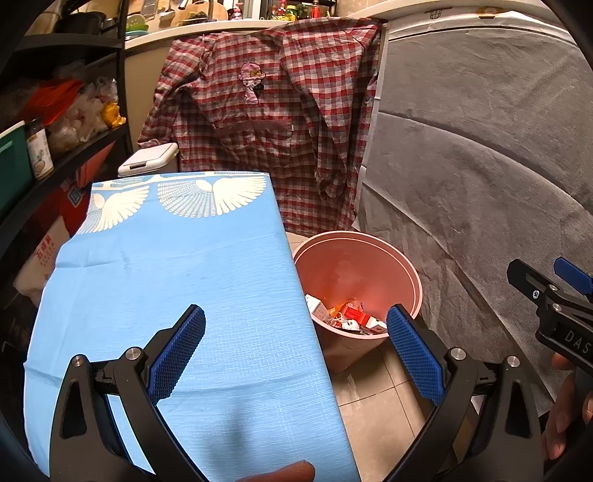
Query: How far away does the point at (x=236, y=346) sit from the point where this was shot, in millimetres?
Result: 222
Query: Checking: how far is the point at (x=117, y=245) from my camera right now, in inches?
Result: 12.8
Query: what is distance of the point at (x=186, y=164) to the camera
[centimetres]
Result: 79.2
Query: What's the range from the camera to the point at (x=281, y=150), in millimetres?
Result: 705
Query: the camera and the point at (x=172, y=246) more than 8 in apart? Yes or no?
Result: Yes.
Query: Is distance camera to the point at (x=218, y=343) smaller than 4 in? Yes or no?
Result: No.
